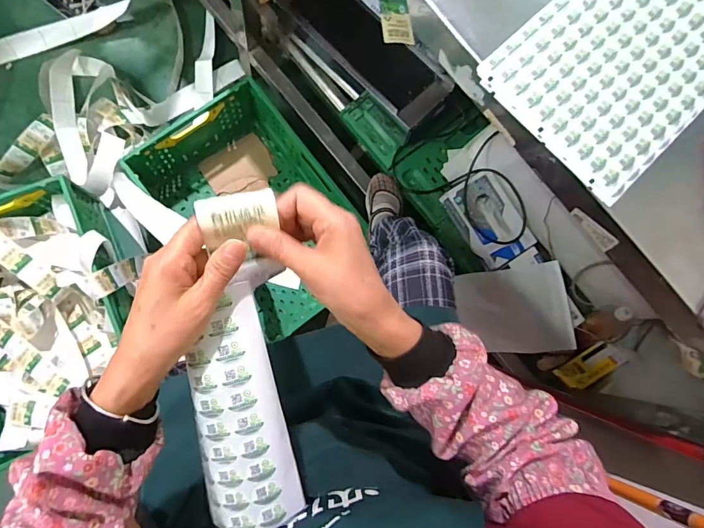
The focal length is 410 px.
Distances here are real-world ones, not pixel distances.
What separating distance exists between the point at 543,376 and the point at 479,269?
0.944 feet

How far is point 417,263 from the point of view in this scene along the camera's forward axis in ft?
1.907

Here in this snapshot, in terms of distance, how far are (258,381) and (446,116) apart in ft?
3.064

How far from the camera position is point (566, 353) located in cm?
98.2

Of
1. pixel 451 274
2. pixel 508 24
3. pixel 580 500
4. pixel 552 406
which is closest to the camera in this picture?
pixel 580 500

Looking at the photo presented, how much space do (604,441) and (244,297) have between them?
0.767 m

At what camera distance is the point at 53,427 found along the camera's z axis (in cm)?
25.7

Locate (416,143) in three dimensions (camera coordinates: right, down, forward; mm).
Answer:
(166, -310, 1077)

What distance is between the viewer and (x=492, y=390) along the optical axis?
1.156ft

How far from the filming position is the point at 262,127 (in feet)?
3.956

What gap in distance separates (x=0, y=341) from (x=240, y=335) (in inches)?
38.15

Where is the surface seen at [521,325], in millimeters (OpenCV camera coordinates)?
(408, 151, 1004)

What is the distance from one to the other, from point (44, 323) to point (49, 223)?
259 mm

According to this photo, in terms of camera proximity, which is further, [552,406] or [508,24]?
[508,24]

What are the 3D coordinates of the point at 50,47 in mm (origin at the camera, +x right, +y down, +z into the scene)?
(-877, -627, 1162)

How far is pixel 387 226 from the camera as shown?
789 millimetres

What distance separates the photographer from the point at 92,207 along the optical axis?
41.27 inches

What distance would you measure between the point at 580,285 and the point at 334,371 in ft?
2.445

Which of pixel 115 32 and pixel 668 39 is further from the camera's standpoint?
pixel 115 32

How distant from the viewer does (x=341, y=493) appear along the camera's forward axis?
35.6 cm

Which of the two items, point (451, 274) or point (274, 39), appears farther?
point (274, 39)

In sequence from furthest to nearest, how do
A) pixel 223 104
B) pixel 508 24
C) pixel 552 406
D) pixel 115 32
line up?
pixel 115 32, pixel 223 104, pixel 508 24, pixel 552 406

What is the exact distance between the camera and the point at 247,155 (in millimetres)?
1203
